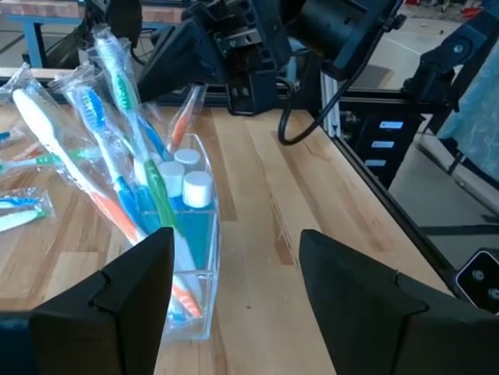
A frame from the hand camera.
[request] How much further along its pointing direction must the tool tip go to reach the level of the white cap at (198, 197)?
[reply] 131 mm
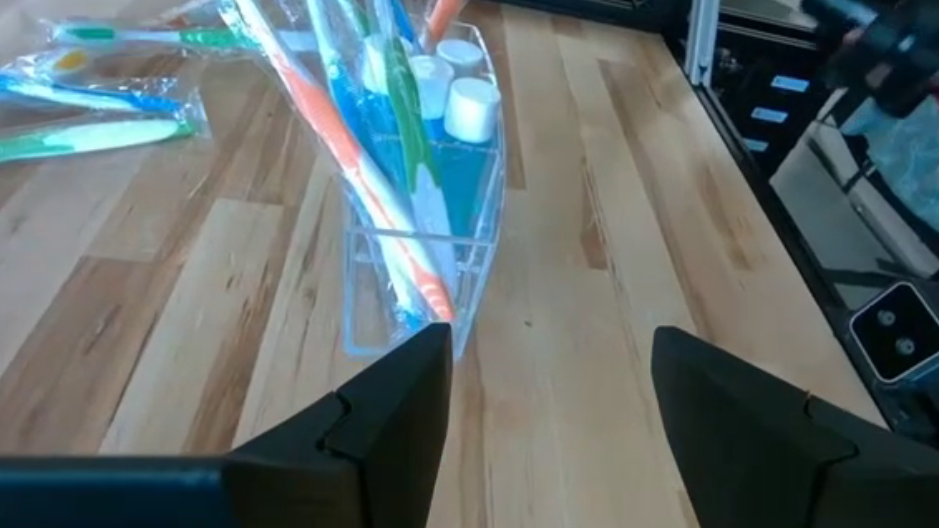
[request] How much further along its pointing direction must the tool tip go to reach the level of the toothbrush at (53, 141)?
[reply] 188 mm
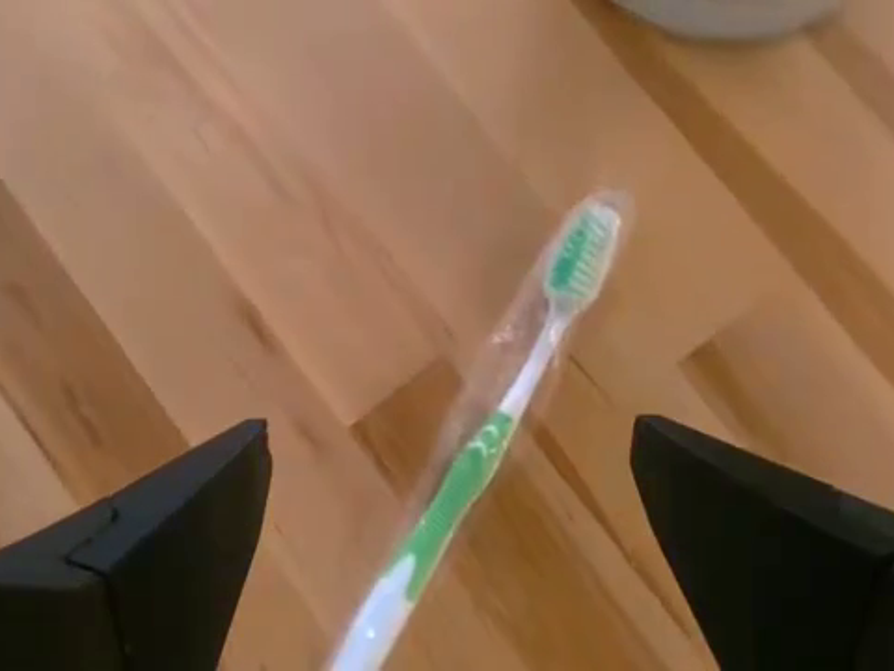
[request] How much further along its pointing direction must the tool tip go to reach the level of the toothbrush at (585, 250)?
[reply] 78 mm
